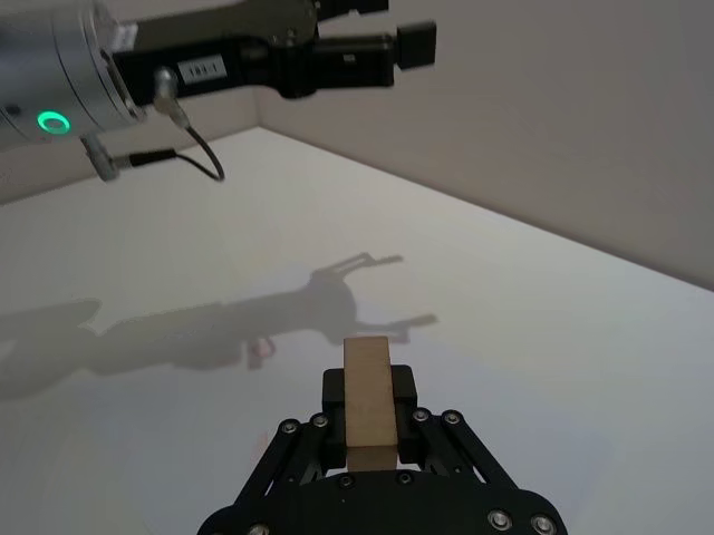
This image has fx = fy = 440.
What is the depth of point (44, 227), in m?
0.505
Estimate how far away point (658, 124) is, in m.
0.336
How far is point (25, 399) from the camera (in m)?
0.300
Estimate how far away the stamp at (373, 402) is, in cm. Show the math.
True span ~ 1.7 cm
Edge pixels: (345, 404), (395, 402)
Apparent span = sqrt((395 - 345)**2 + (404 - 402)**2) = 50 px
Depth = focal length * true span / apparent span = 440 * 1.7 / 50 = 15.0 cm
